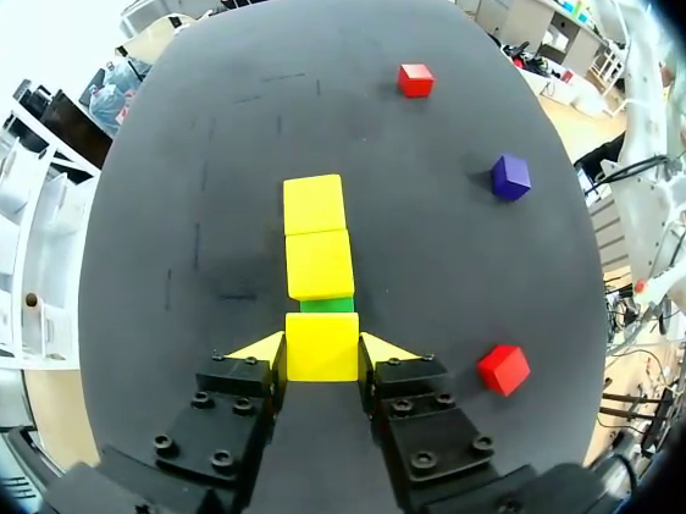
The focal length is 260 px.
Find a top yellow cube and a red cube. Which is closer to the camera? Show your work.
Top yellow cube: at (314, 209), depth ≈ 12.8 cm
Red cube: at (416, 81), depth ≈ 23.1 cm
Depths: 12.8 < 23.1
Closer to the camera: top yellow cube
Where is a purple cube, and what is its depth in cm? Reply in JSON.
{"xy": [509, 172], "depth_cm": 18.4}
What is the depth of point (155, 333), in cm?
20.4
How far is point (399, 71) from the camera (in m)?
0.25
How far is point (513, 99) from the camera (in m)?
0.25
